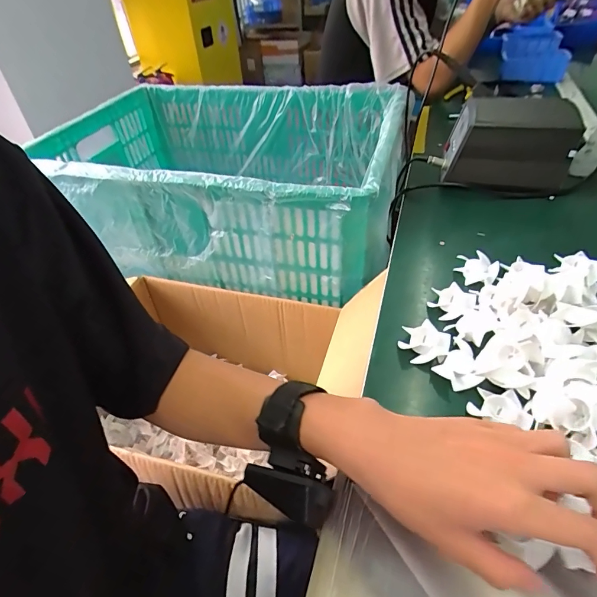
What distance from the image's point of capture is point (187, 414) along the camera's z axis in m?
0.32

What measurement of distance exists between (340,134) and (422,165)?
0.34 m

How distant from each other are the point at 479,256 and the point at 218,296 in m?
0.44

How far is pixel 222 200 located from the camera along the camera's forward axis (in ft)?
2.00

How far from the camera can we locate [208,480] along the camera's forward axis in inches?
18.18

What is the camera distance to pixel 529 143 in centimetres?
55.0

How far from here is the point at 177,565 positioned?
0.38m

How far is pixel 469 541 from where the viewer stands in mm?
228

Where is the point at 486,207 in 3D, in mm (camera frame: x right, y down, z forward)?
(275, -133, 581)

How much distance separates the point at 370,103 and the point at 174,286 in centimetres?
58.4

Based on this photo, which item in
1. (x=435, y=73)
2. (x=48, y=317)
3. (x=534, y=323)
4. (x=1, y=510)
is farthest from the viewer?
(x=435, y=73)

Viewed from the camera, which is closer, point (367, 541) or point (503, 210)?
point (367, 541)

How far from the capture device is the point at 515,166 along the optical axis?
23.38 inches

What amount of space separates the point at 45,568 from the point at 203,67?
2.82m

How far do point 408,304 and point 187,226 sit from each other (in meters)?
0.39

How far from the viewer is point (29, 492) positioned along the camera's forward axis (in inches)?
8.77

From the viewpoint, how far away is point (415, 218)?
601mm

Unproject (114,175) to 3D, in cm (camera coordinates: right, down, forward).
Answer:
(-28.5, -19.0, 61.5)

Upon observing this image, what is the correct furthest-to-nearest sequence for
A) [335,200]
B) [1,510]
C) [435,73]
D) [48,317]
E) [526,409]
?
[435,73] > [335,200] > [526,409] > [48,317] > [1,510]

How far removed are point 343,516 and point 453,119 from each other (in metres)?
0.84

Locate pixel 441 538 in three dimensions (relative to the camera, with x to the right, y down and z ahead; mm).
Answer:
(83, 141, 233)

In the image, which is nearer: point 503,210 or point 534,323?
point 534,323

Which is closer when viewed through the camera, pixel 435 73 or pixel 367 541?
pixel 367 541
